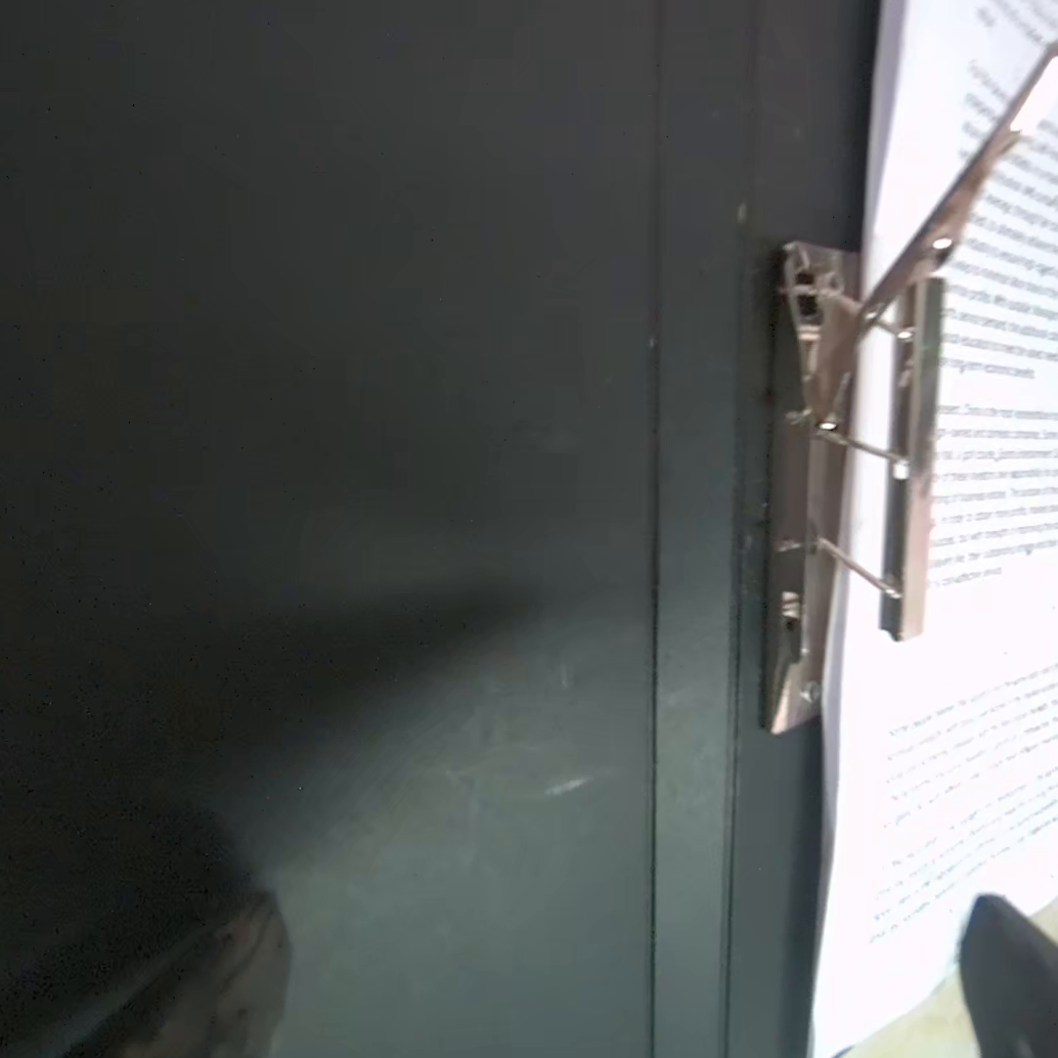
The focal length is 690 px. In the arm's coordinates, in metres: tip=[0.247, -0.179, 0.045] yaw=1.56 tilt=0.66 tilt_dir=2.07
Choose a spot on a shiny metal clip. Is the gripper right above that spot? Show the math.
Shiny metal clip: at (831, 461)
Where the gripper would land: (496, 813)
Gap right in the picture ≈ 0.073 m
Gap up in the picture ≈ 0.057 m
Picture right, in the arm's axes = (cos(yaw), sin(yaw)) = (cos(1.56), sin(1.56)) = (0.011, 1.000)
Picture up, in the arm's axes = (-sin(yaw), cos(yaw)) = (-1.000, 0.011)
Move = gap right × picture right + gap up × picture up = 0.073 × (0.011, 1.000) + 0.057 × (-1.000, 0.011) = (-0.056, 0.074) m
New position = tip + move = (0.247, -0.179) + (-0.056, 0.074) = (0.191, -0.105) m
Length of the move = √((-0.056)² + 0.074²) = 0.093 m
Lined up (within 0.02 m)? 0.093 ≥ 0.02, so no
